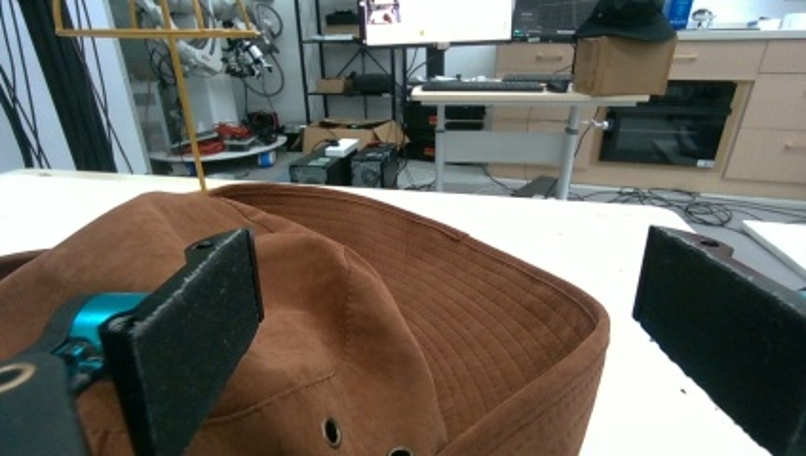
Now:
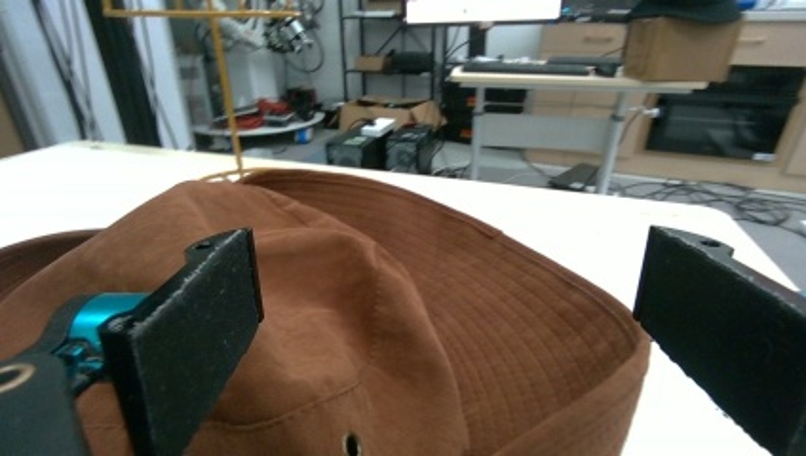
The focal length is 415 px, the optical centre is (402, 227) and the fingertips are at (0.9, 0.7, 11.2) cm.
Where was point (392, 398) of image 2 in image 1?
[368, 390]
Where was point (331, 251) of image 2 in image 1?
[301, 254]
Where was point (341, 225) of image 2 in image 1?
[310, 232]
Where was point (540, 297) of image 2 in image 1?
[507, 293]
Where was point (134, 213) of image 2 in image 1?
[97, 221]
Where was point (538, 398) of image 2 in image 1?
[510, 386]
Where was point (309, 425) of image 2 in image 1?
[287, 410]
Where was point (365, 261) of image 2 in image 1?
[336, 261]
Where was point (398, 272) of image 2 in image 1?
[368, 271]
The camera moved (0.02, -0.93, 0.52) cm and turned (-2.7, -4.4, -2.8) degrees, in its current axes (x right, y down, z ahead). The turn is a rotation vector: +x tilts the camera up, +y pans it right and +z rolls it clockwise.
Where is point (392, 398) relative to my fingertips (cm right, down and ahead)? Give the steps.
In image 1: (368, 390)
Lens distortion: small
Corrected for the turn = (368, 390) rotated by (2.7, 4.4, 2.8) degrees = (393, 366)
Shift in y = 366 - 398 = -32 px
Pixels from centre = 366 - 227 = 139 px
Depth = (focal length * move down - pixels from centre * move ahead) / shift = (415 * (-0.93) - 139 * 0.52) / (-32) = (-385.95 - 72.28) / (-32) = -458.23 / (-32) = 14.3 cm
Right of the camera = (x - centre x) * depth / focal length = (392 - 402) * 14.3 / 415 = -0.3 cm
Down from the camera = (y - centre y) * depth / focal length = (398 - 227) * 14.3 / 415 = 5.9 cm
From the fingertips = (right, down, depth) - fingertips = (-0.3, 5.9, 14.3) - (0.9, 0.7, 11.2) = (-1.2, 5.2, 3.1) cm
Between the fingers? no
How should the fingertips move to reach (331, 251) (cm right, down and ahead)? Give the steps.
In image 1: (301, 254)
Lens distortion: small
Corrected for the turn = (301, 254) rotated by (2.7, 4.4, 2.8) degrees = (334, 230)
Shift in y = 230 - 251 = -21 px
Pixels from centre = 230 - 227 = 3 px
Depth = (focal length * move down - pixels from centre * move ahead) / shift = (415 * (-0.93) - 3 * 0.52) / (-21) = (-385.95 - 1.56) / (-21) = -387.51 / (-21) = 18.5 cm
Right of the camera = (x - centre x) * depth / focal length = (331 - 402) * 18.5 / 415 = -3.2 cm
Down from the camera = (y - centre y) * depth / focal length = (251 - 227) * 18.5 / 415 = 1.1 cm
From the fingertips = (right, down, depth) - fingertips = (-3.2, 1.1, 18.5) - (0.9, 0.7, 11.2) = (-4.1, 0.4, 7.3) cm
Between the fingers? no
